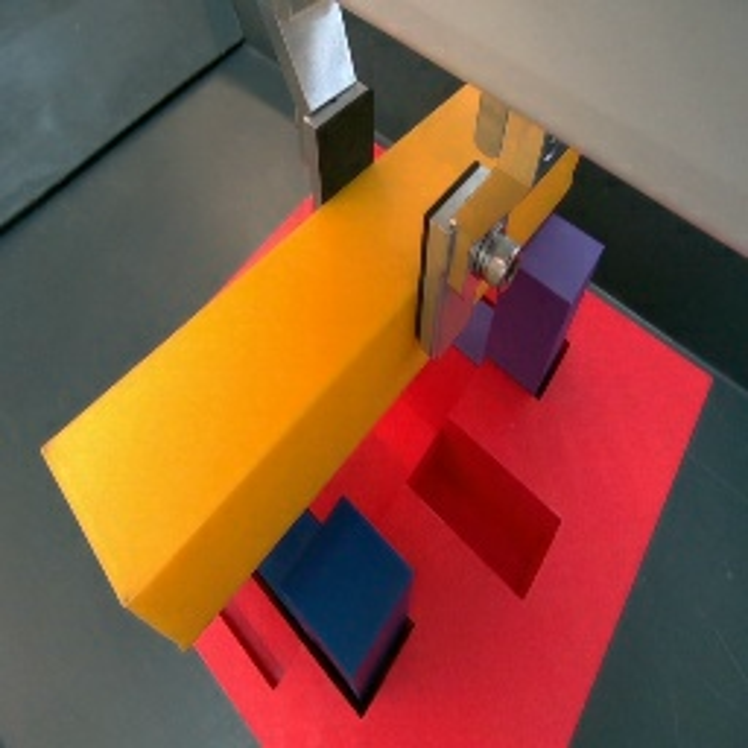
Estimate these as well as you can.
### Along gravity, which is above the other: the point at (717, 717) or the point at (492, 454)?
the point at (492, 454)

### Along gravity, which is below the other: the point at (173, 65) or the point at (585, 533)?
the point at (173, 65)

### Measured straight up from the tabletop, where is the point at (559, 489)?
5.4 centimeters

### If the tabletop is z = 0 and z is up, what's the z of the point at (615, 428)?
5.5 centimeters

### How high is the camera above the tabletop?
25.4 centimeters

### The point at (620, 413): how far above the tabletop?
5.5 centimeters

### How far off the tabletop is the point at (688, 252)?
4.7 centimeters

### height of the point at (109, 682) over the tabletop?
0.0 centimeters

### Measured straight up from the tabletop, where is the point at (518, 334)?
8.0 centimeters

